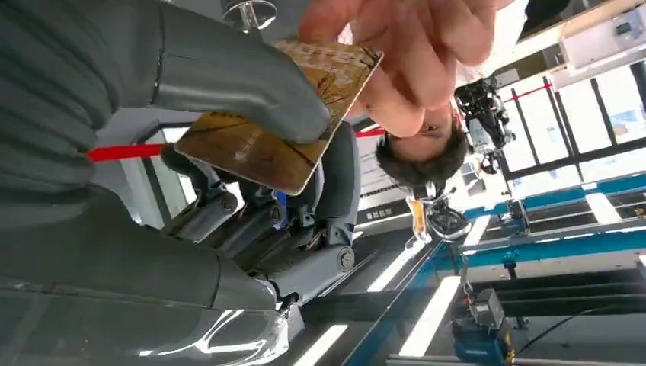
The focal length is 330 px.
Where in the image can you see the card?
(263, 158)

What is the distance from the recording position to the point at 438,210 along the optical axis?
6.703 ft

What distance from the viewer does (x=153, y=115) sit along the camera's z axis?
3.120 meters

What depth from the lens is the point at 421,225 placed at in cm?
208.7
